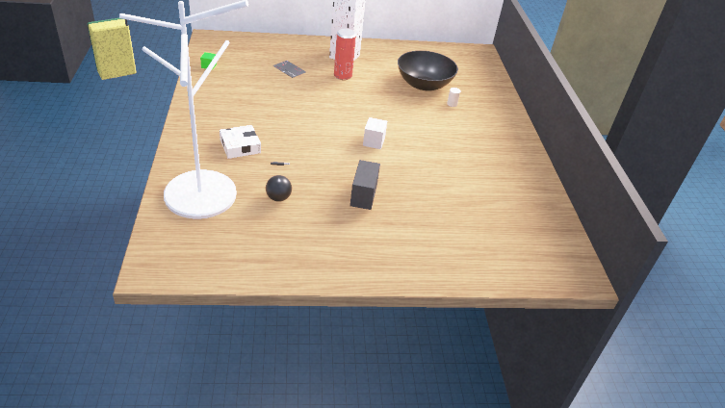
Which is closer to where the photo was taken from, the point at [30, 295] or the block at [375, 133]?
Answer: the block at [375, 133]
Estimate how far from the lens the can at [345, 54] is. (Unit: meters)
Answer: about 1.67 m
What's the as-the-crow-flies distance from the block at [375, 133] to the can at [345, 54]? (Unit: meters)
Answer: about 0.32 m
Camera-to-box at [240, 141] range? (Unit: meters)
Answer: about 1.42 m
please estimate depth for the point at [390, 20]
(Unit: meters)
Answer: about 1.95 m
